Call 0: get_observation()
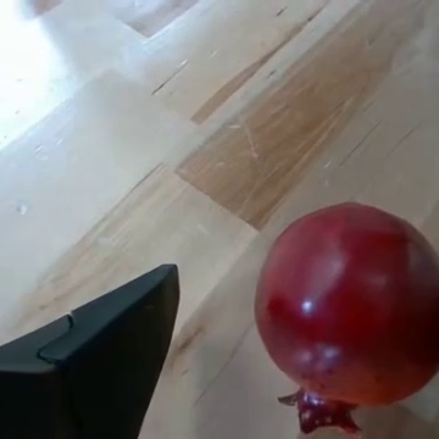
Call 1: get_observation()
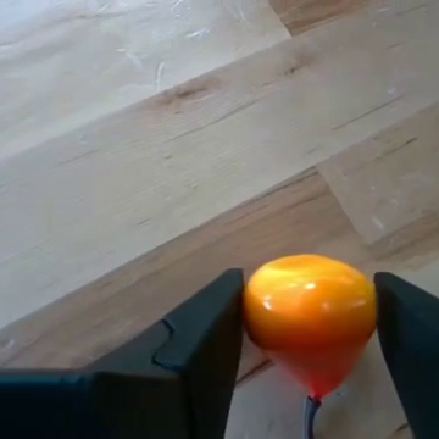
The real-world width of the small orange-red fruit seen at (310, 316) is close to 3.1 centimeters.
